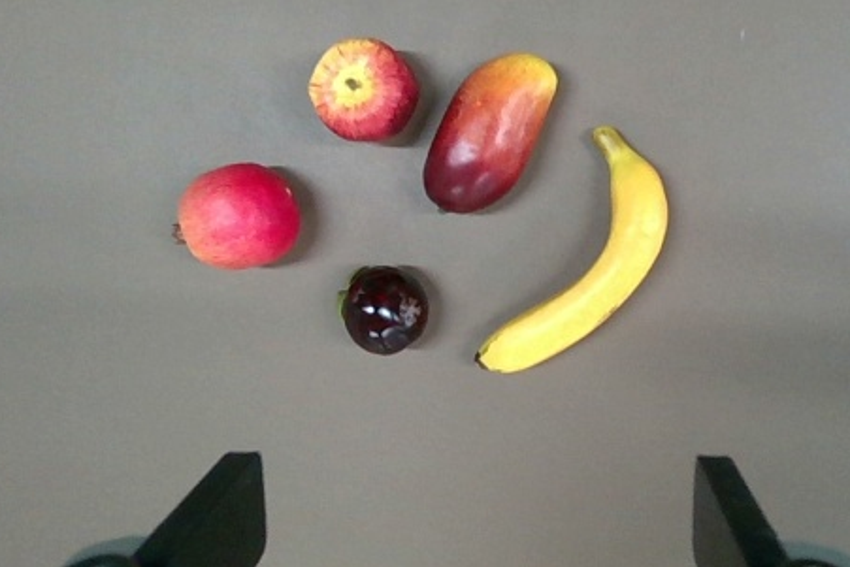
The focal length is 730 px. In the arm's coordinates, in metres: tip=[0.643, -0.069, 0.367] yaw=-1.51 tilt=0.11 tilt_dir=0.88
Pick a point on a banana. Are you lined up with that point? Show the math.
Banana: pixel (562, 321)
Where the gripper would land: (549, 297)
Error right in the picture ≈ 0.009 m
Error up in the picture ≈ -0.016 m
Picture right, in the arm's axes = (cos(yaw), sin(yaw)) = (cos(-1.51), sin(-1.51)) = (0.061, -0.998)
Picture up, in the arm's axes = (-sin(yaw), cos(yaw)) = (0.998, 0.061)
Move = error right × picture right + error up × picture up = 0.009 × (0.061, -0.998) + (-0.016) × (0.998, 0.061) = (-0.015, -0.010) m
New position = tip + move = (0.643, -0.069) + (-0.015, -0.010) = (0.628, -0.079) m
Length of the move = √((-0.015)² + (-0.010)²) = 0.018 m
Lined up (within 0.02 m)? 0.018 < 0.02, so yes
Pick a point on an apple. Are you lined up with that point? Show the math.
Apple: pixel (360, 85)
Where the gripper would land: (549, 297)
Error right in the picture ≈ -0.117 m
Error up in the picture ≈ 0.144 m
Picture right, in the arm's axes = (cos(yaw), sin(yaw)) = (cos(-1.51), sin(-1.51)) = (0.061, -0.998)
Picture up, in the arm's axes = (-sin(yaw), cos(yaw)) = (0.998, 0.061)
Move = error right × picture right + error up × picture up = -0.117 × (0.061, -0.998) + 0.144 × (0.998, 0.061) = (0.137, 0.126) m
New position = tip + move = (0.643, -0.069) + (0.137, 0.126) = (0.780, 0.057) m
Length of the move = √(0.137² + 0.126²) = 0.186 m
Lined up (within 0.02 m)? 0.186 ≥ 0.02, so no
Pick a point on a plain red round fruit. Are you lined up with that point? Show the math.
Plain red round fruit: pixel (240, 213)
Where the gripper would land: (549, 297)
Error right in the picture ≈ -0.204 m
Error up in the picture ≈ 0.063 m
Picture right, in the arm's axes = (cos(yaw), sin(yaw)) = (cos(-1.51), sin(-1.51)) = (0.061, -0.998)
Picture up, in the arm's axes = (-sin(yaw), cos(yaw)) = (0.998, 0.061)
Move = error right × picture right + error up × picture up = -0.204 × (0.061, -0.998) + 0.063 × (0.998, 0.061) = (0.050, 0.207) m
New position = tip + move = (0.643, -0.069) + (0.050, 0.207) = (0.693, 0.138) m
Length of the move = √(0.050² + 0.207²) = 0.213 m
Lined up (within 0.02 m)? 0.213 ≥ 0.02, so no
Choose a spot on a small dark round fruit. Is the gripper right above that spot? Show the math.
Small dark round fruit: pixel (381, 304)
Where the gripper would land: (549, 297)
Error right in the picture ≈ -0.112 m
Error up in the picture ≈ 0.000 m
Picture right, in the arm's axes = (cos(yaw), sin(yaw)) = (cos(-1.51), sin(-1.51)) = (0.061, -0.998)
Picture up, in the arm's axes = (-sin(yaw), cos(yaw)) = (0.998, 0.061)
Move = error right × picture right + error up × picture up = -0.112 × (0.061, -0.998) + 0.000 × (0.998, 0.061) = (-0.007, 0.112) m
New position = tip + move = (0.643, -0.069) + (-0.007, 0.112) = (0.636, 0.043) m
Length of the move = √((-0.007)² + 0.112²) = 0.112 m
Lined up (within 0.02 m)? 0.112 ≥ 0.02, so no
